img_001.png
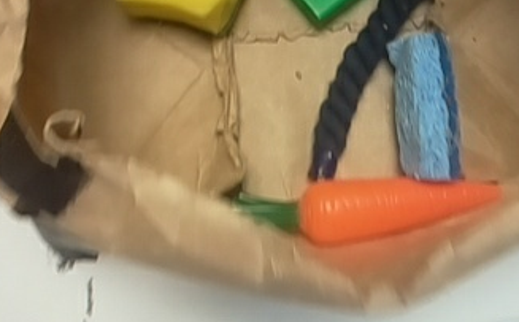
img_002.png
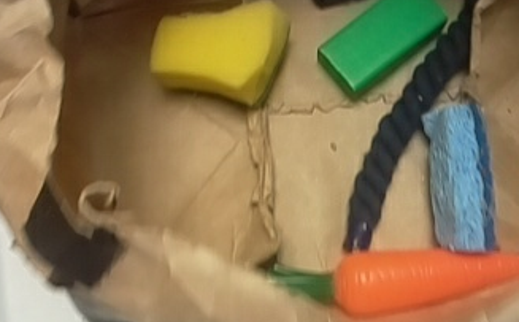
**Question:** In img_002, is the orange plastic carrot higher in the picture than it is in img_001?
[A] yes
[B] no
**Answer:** B

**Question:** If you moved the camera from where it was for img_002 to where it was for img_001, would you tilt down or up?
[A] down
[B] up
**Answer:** A

